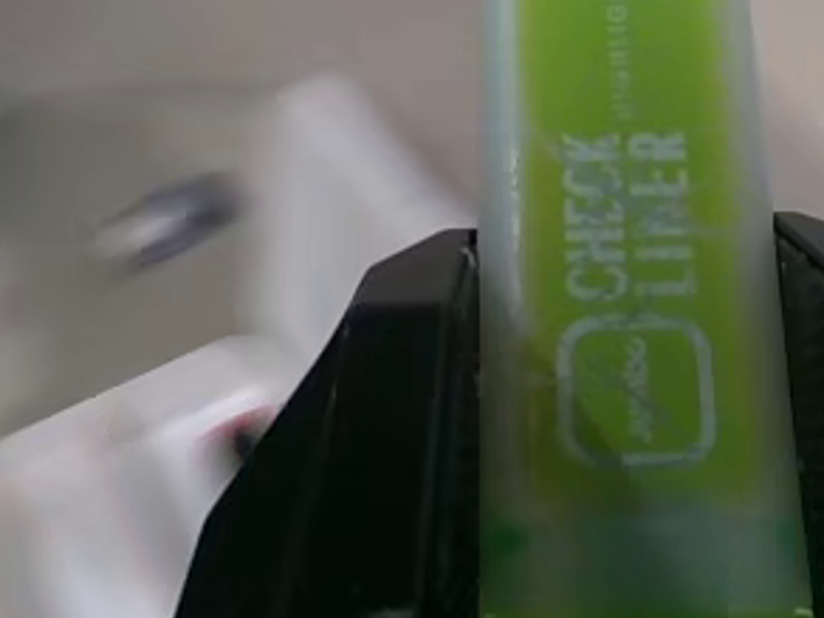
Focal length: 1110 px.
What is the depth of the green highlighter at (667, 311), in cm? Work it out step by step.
Physical span ≈ 2.3 cm
Edges: (483, 311), (777, 311)
Span in the image = 777 - 483 = 294 px
Distance = focal length × physical span / span in the image = 1110 × 2.3 / 294 = 8.7 cm
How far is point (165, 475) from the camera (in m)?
0.303
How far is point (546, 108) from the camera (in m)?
0.097
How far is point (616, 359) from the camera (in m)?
0.086
